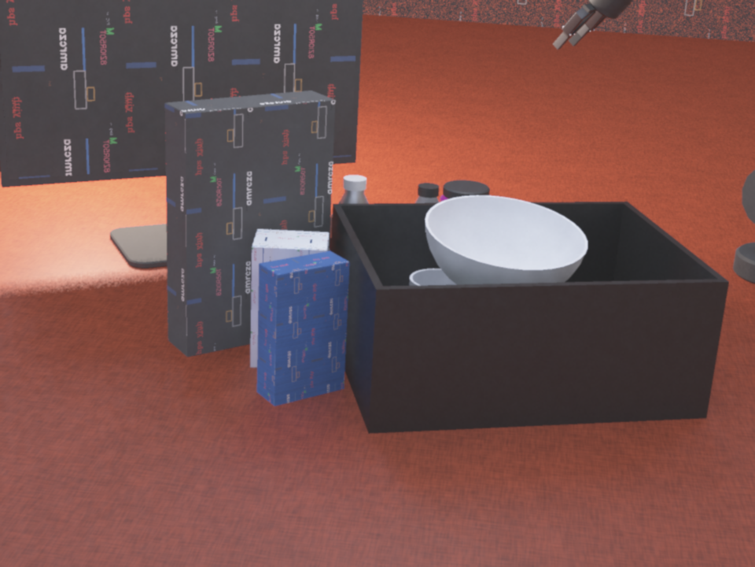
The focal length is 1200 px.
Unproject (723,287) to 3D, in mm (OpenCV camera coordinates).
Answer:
(385, 5, 1334)

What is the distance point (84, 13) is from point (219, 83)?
0.728 ft

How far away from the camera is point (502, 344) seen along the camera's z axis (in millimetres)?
1308

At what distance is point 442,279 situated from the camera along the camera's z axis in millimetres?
1513

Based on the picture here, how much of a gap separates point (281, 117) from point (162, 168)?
0.414 m

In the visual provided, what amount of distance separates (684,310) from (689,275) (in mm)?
88

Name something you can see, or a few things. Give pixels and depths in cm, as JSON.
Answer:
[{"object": "bowl", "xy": [502, 241], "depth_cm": 152.3}, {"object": "box", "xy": [234, 197], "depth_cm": 144.0}]

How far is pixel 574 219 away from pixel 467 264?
11.17 inches

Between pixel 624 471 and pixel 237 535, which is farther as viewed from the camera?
pixel 624 471

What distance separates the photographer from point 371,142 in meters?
2.517

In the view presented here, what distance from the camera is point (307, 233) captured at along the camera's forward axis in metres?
1.457

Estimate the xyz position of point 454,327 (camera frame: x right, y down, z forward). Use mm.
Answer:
(83, 48, 1290)

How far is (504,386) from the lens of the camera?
4.355 feet

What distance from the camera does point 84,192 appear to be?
2090 mm

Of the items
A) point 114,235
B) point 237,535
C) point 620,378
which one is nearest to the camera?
point 237,535

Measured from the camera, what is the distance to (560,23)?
4.129 meters

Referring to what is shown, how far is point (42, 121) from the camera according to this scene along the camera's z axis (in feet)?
5.576

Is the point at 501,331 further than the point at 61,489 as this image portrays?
Yes
